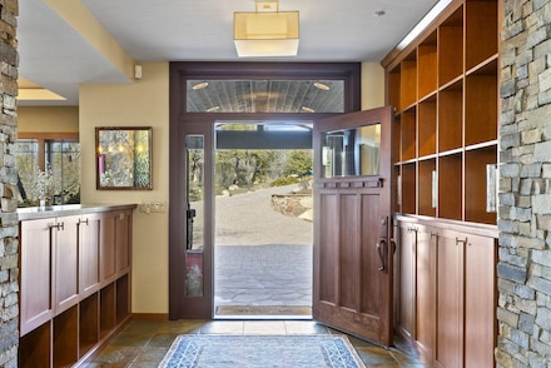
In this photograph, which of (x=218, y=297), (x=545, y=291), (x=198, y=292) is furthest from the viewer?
(x=218, y=297)

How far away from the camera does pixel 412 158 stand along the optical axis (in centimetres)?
453

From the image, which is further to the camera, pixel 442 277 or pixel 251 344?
pixel 251 344

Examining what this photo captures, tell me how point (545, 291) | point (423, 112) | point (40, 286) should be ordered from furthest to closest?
point (423, 112)
point (40, 286)
point (545, 291)

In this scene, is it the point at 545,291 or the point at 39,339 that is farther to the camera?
the point at 39,339

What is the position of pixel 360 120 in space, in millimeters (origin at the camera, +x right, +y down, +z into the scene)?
(735, -550, 4649)

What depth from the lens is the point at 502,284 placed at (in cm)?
245

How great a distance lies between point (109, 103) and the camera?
5.23m

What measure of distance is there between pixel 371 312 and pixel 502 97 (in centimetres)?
249

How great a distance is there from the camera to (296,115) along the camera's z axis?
5.20 meters

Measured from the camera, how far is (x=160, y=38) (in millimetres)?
4392

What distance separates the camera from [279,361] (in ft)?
12.7

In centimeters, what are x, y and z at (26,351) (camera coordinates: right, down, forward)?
(-152, 102, 319)

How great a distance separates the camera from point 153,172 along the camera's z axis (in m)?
5.19

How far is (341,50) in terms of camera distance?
4.80 meters

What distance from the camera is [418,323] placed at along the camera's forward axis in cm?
398

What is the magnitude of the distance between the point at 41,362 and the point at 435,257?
2594mm

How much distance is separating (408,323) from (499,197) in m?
2.05

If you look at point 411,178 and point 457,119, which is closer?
point 457,119

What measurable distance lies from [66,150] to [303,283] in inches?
141

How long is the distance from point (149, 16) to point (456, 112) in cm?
230

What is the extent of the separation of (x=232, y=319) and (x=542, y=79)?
12.3 ft

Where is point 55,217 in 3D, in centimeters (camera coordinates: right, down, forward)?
(-132, 20, 316)
